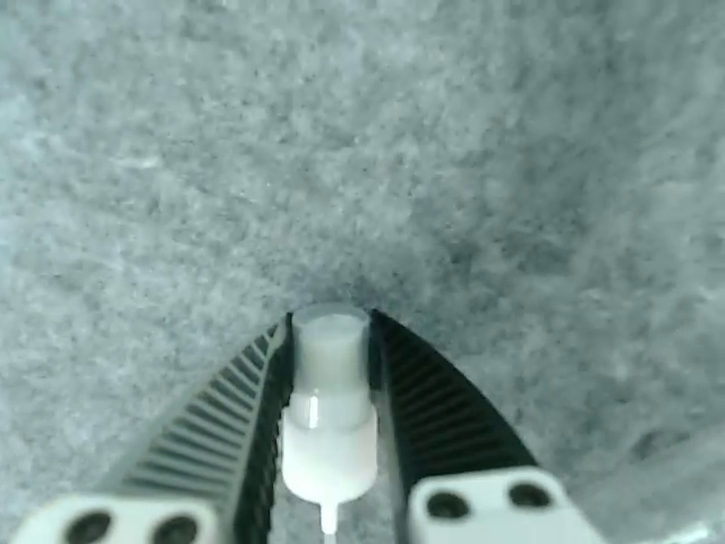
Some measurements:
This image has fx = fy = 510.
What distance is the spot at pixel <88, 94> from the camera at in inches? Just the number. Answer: 4.6
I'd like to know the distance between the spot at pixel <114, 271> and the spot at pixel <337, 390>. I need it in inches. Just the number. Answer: 2.5
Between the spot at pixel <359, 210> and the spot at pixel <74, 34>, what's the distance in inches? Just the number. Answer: 2.9
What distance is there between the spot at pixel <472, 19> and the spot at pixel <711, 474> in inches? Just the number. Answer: 5.9
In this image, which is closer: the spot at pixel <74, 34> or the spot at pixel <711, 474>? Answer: spot at pixel <74, 34>
